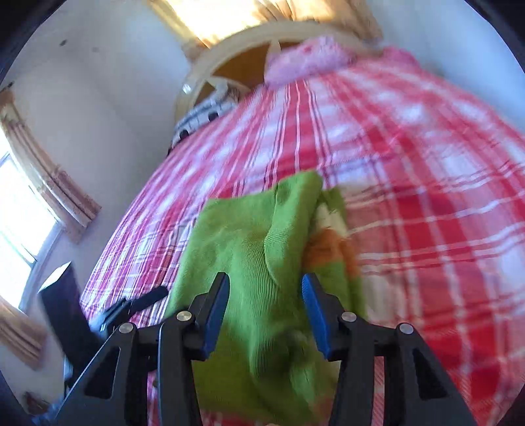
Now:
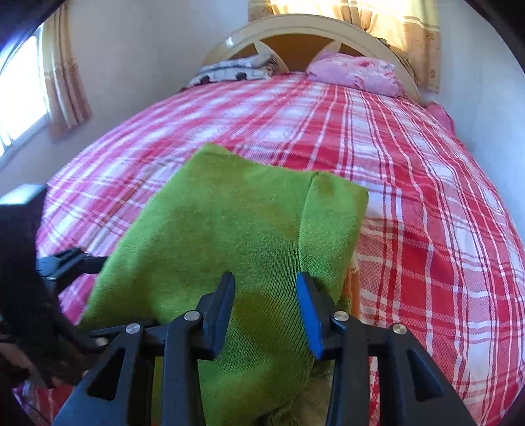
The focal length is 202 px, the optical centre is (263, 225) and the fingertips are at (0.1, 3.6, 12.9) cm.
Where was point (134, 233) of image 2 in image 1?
[176, 290]
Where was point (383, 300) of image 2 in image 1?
[392, 254]
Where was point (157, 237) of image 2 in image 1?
[192, 286]
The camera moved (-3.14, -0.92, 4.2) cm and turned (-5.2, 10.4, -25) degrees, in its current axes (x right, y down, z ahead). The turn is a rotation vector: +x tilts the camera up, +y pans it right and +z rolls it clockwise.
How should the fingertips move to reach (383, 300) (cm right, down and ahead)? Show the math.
Same point in image 1: (392, 254)
Lens distortion: too large to triangulate
Estimated depth ~ 14.2 cm
Right of the camera ~ 10.2 cm
Down from the camera ~ 6.4 cm
Offset = (right, down, depth) - fingertips = (10.2, 6.4, 14.2) - (0.1, 3.6, 12.9) = (10.1, 2.8, 1.3) cm
Is that point where the fingertips would close? no
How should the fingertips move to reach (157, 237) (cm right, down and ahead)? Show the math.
Same point in image 1: (192, 286)
Lens distortion: too large to triangulate
Estimated depth ~ 14.6 cm
Right of the camera ~ -8.5 cm
Down from the camera ~ 1.0 cm
Offset = (right, down, depth) - fingertips = (-8.5, 1.0, 14.6) - (0.1, 3.6, 12.9) = (-8.6, -2.6, 1.7) cm
Is that point where the fingertips would close? no
